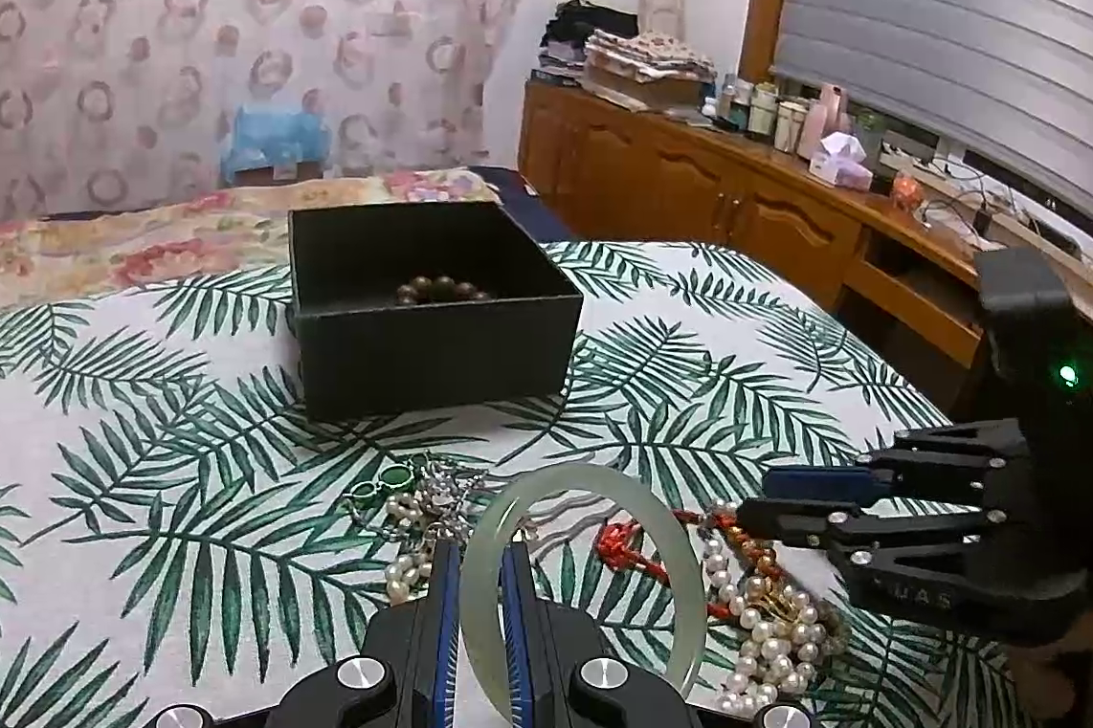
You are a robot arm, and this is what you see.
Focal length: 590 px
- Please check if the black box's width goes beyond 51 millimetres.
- Yep.
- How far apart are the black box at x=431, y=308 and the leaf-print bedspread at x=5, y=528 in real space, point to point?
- Approx. 211 millimetres.
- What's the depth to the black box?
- Approx. 241 millimetres.
